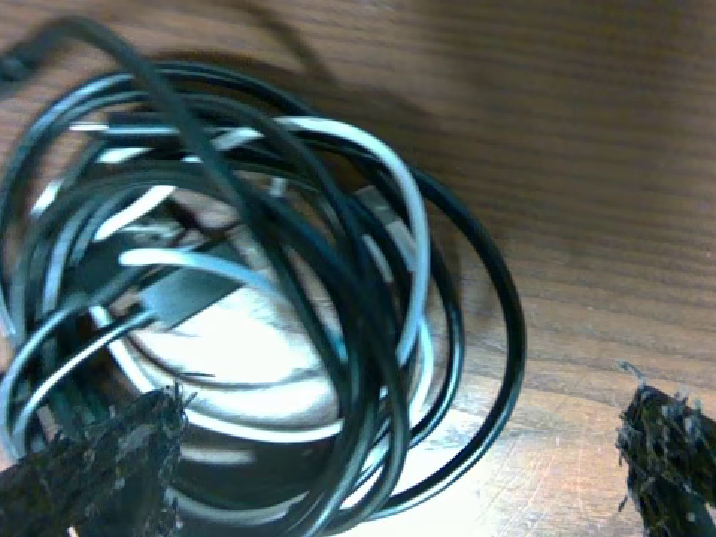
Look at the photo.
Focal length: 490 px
> What distance separates pixel x=161, y=311 from the camera? [centimeters] Roughly is fine.
About 13 centimetres from the camera.
> What distance separates pixel x=45, y=464 from the camera? [centimeters] Roughly is fine.
About 7 centimetres from the camera.
> What distance separates pixel x=682, y=176 from the camera? [centimeters] Roughly is fine.
About 13 centimetres from the camera.
